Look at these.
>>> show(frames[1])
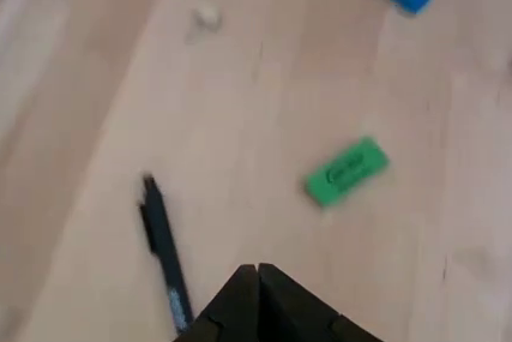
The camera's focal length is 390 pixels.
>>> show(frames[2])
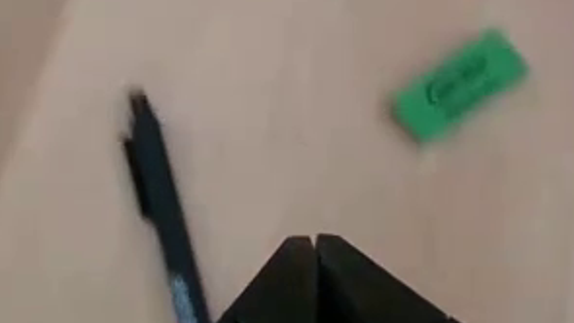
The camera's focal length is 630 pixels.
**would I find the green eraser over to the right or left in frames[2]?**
Right.

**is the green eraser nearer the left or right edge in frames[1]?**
Right.

